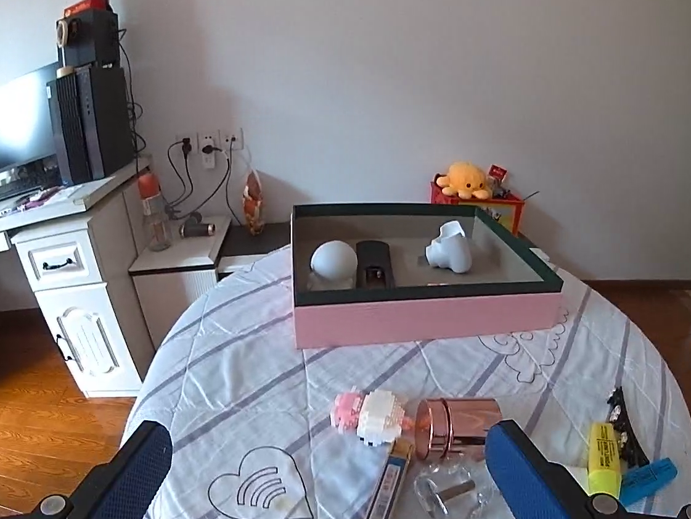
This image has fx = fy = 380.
[request] Determine whether the white ceramic holder is wider than 100 millimeters.
[reply] nope
[request] What depth would a depth sensor at the camera report for the black remote?
[reply] 439 millimeters
[request] Work out which of the slim blue-and-yellow box @ column 383, row 497 and the pink storage box @ column 426, row 314 is closer to the camera.
[reply] the slim blue-and-yellow box
[request] Please compare the shiny copper-coloured tin and the white ball lamp and say which is nearer to the camera.
[reply] the shiny copper-coloured tin
[request] In three-dimensional space, how far apart are the white ceramic holder @ column 449, row 250 and the black remote @ column 375, row 269?
[reply] 96 millimeters
